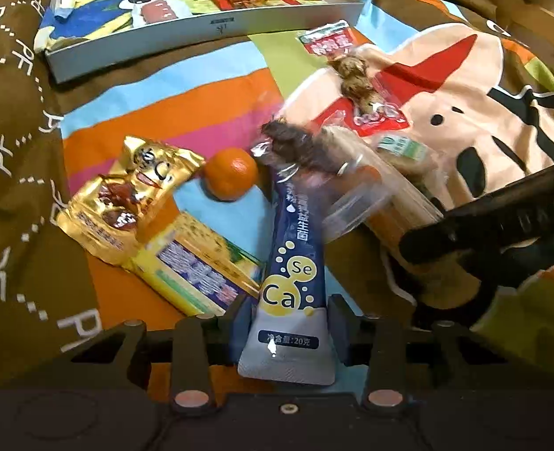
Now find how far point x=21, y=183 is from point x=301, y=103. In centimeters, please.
around 24.1 centimeters

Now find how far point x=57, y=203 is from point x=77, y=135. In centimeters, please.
around 7.0 centimeters

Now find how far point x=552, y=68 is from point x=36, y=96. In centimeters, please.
around 68.8 centimeters

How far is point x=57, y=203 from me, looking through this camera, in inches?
around 7.2 inches

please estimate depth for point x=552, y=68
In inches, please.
around 14.0 inches

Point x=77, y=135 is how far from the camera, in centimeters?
around 22.1 centimeters

